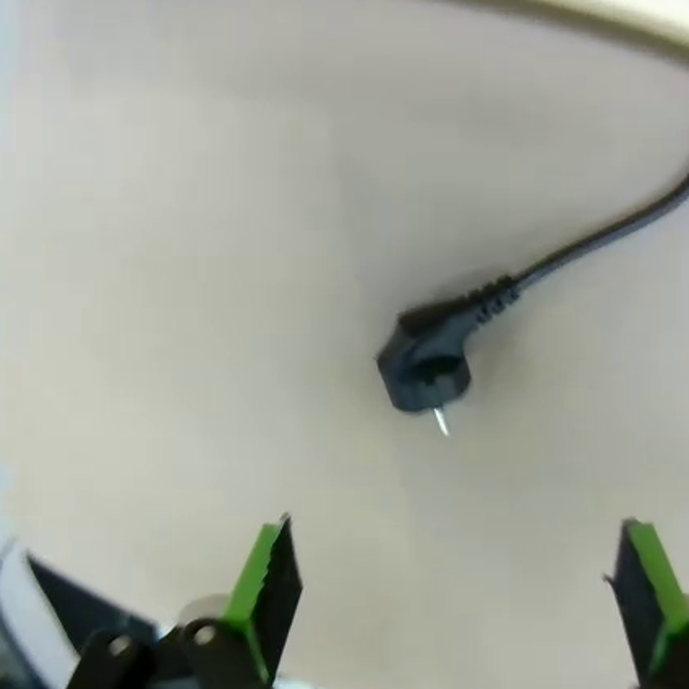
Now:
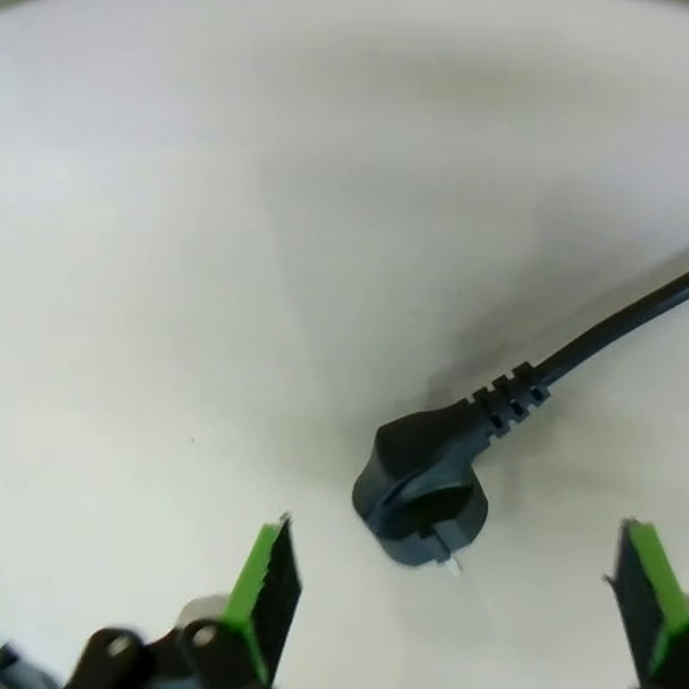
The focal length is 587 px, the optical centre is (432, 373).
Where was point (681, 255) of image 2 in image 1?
[615, 213]
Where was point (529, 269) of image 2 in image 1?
[512, 214]
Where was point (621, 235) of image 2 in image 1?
[575, 197]
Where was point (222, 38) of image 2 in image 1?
[318, 36]
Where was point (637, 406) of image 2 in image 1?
[580, 316]
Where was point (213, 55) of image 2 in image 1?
[309, 48]
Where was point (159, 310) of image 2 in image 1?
[239, 224]
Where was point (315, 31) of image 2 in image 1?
[385, 42]
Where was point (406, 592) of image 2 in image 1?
[399, 460]
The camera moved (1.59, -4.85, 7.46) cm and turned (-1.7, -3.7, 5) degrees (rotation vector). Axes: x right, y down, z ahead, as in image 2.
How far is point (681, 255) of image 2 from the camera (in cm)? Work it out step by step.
Match in image 1: (615, 213)
Lens distortion: too large to triangulate
Depth ≈ 15.3 cm
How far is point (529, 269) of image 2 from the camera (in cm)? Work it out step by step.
Match in image 1: (512, 214)
Lens distortion: small
Corrected for the turn = (512, 214) rotated by (1.7, 3.7, -5) degrees = (537, 185)
Disparity in y = 185 - 269 = -84 px
Pixels from centre = 185 - 373 = -188 px
Depth = (focal length × move down - pixels from centre × move ahead) / disparity = (587 × (-4.85) - (-188) × 7.46) / (-84) = (-2846.95 - (-1402.48)) / (-84) = -1444.47 / (-84) = 17.2 cm
